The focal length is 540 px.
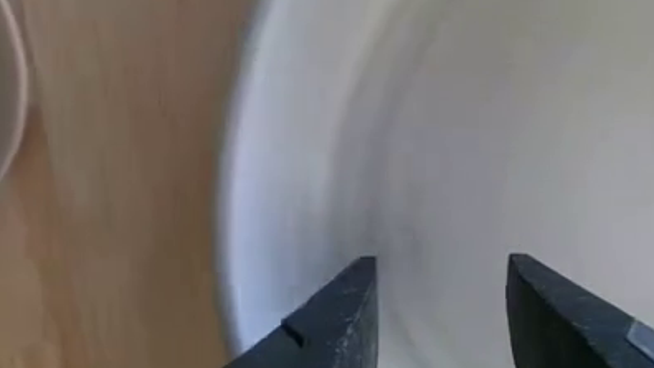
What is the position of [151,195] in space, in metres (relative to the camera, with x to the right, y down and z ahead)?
(-0.087, 0.006, 0.281)

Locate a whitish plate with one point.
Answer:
(568, 137)

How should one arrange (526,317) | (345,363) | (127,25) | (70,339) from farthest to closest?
(70,339)
(127,25)
(526,317)
(345,363)

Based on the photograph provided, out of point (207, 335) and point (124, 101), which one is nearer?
point (124, 101)

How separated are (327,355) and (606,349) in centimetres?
3.5

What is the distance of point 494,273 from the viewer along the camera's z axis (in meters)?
0.143

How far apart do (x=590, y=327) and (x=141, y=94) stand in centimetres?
24.2

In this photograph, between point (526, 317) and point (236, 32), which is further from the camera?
point (236, 32)

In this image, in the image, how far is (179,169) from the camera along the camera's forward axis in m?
0.280

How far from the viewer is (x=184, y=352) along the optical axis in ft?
1.004

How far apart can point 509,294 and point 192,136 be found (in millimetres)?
211

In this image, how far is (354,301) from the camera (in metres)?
0.083

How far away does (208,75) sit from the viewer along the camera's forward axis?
27.2 cm

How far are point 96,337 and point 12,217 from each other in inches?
2.90

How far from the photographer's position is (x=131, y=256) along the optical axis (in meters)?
0.287

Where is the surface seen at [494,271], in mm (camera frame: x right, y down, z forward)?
(46, 24, 143)

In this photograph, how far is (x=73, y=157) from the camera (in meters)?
0.269

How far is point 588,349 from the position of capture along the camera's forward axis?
6.6 centimetres
